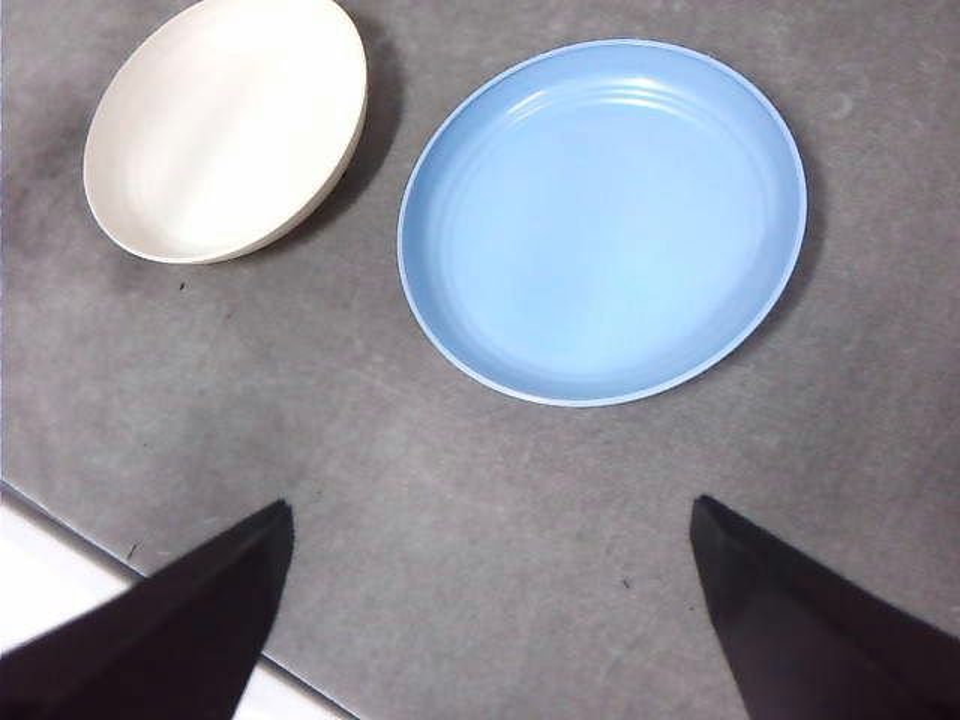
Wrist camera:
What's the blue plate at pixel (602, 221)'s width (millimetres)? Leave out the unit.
199
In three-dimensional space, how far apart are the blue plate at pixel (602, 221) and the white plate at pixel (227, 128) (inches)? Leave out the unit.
10.2
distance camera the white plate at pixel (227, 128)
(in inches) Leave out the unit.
17.5
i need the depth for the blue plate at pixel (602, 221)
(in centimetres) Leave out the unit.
35.8
